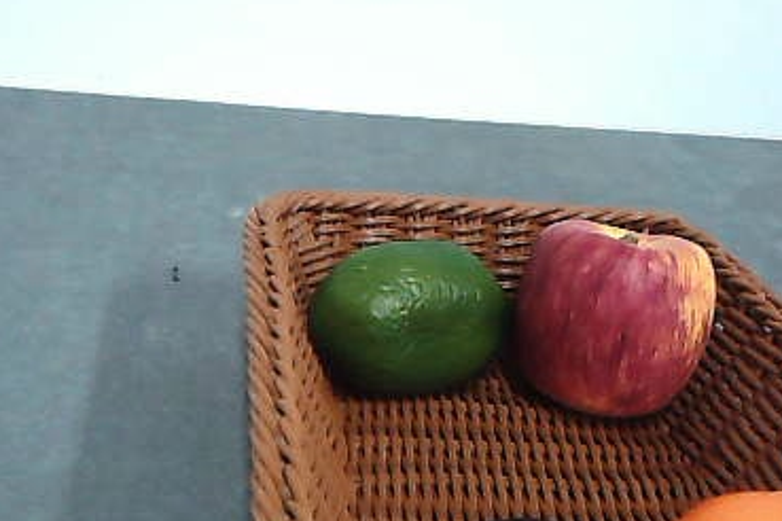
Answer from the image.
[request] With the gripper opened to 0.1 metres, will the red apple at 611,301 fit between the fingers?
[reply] Yes
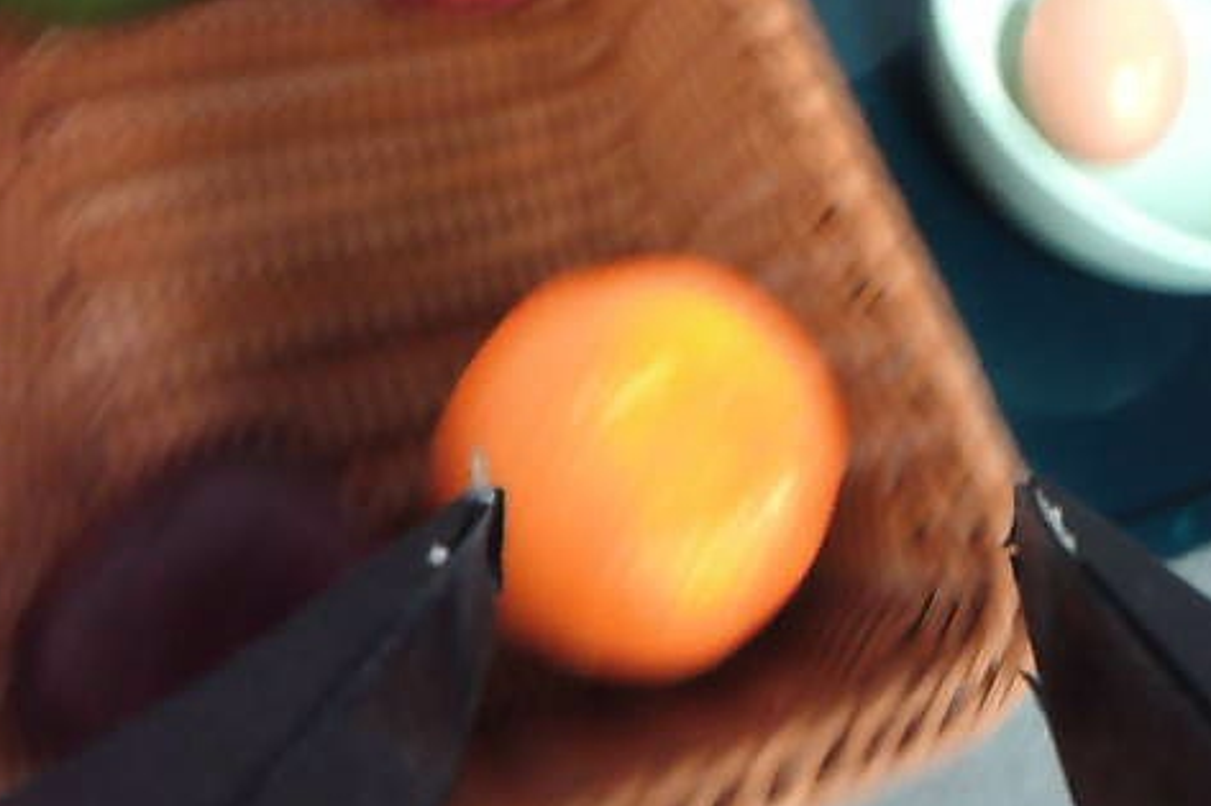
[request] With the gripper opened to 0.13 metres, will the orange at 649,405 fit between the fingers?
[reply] Yes
